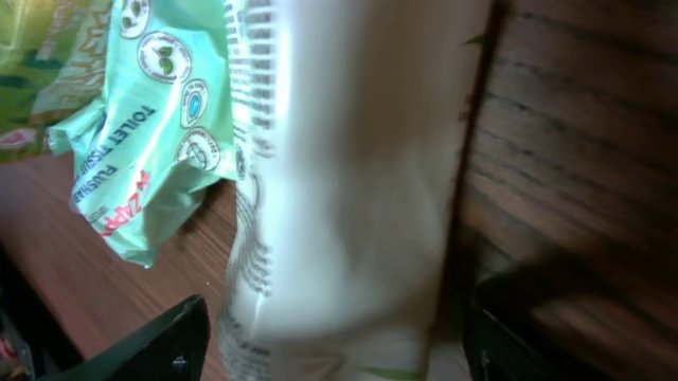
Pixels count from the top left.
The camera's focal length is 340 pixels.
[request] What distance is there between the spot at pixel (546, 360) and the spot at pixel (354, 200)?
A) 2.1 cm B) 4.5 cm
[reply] B)
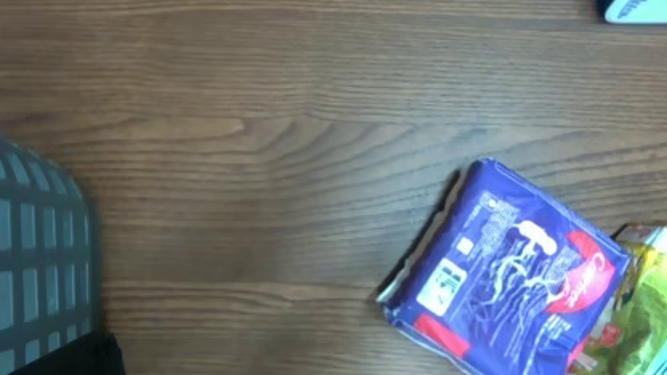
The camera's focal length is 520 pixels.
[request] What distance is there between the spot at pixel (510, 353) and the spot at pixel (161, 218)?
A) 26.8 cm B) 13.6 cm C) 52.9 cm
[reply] A)
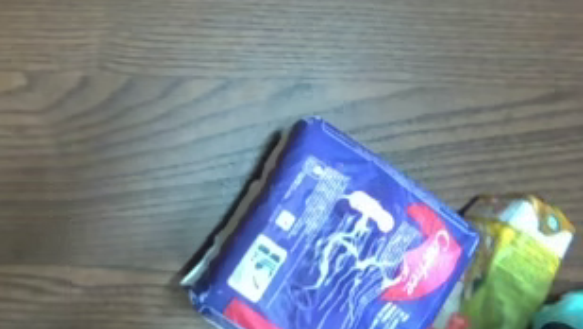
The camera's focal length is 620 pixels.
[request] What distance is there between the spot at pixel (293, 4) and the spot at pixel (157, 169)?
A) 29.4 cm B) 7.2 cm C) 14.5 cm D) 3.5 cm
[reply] C)
